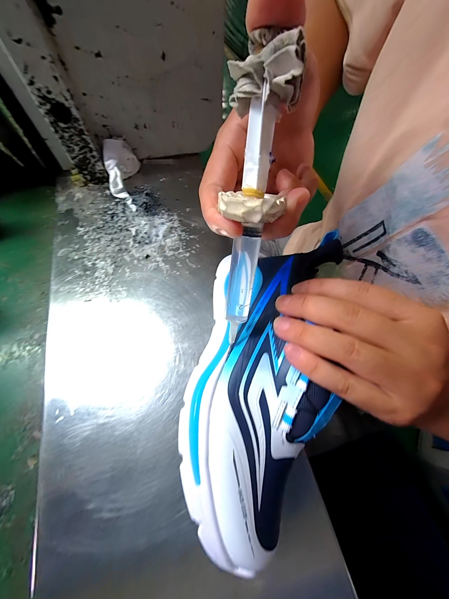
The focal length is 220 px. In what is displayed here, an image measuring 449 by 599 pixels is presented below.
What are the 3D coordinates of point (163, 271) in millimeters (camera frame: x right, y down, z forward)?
(-79, -36, 290)

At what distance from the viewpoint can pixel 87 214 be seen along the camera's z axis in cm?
32.8

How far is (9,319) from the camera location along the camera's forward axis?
28.5 cm

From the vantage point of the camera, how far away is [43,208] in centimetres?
36.0

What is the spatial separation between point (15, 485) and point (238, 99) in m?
0.362

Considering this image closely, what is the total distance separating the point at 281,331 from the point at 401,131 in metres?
0.189

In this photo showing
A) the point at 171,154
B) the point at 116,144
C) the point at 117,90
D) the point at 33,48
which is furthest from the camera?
the point at 171,154

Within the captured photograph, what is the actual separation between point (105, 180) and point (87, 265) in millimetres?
156

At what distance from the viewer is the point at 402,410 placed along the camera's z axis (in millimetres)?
129

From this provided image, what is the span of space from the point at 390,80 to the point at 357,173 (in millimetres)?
66

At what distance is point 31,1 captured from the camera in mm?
208

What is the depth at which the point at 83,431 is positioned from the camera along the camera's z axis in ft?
0.695

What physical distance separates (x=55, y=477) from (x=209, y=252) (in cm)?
27.7

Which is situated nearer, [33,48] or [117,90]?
[33,48]

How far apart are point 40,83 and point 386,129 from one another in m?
0.353

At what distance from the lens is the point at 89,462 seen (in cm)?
20.1

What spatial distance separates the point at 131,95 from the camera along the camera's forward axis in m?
0.305

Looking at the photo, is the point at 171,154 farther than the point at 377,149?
Yes

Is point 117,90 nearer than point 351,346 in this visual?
No

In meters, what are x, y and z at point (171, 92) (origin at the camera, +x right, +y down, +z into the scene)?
(-0.074, -0.289, 0.313)

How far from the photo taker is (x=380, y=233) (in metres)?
0.216

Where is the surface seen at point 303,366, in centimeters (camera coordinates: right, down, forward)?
(5.1, 4.4, 14.6)

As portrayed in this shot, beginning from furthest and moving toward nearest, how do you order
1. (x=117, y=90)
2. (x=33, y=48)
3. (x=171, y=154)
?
(x=171, y=154)
(x=117, y=90)
(x=33, y=48)
